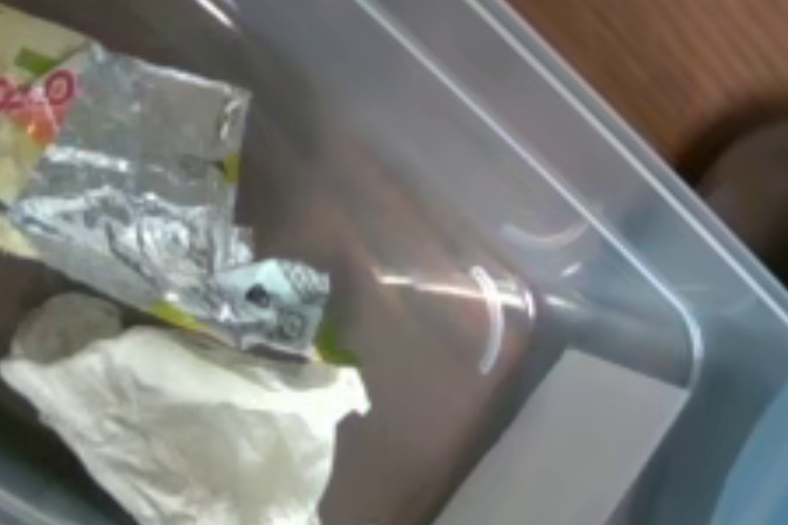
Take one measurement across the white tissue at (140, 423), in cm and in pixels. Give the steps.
Real size ≈ 8.0 cm
Edges: (2, 373), (322, 489)
Size in the image = √((322 - 2)² + (489 - 373)²) = 340 px
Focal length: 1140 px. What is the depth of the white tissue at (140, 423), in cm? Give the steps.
Distance = focal length × real size / size in the image = 1140 × 8.0 / 340 = 26.8 cm
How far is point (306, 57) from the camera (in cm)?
29.5
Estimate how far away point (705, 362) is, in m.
0.270
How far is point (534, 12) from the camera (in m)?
0.319
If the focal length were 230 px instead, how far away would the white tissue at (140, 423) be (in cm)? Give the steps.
Distance = focal length × real size / size in the image = 230 × 8.0 / 340 = 5.4 cm
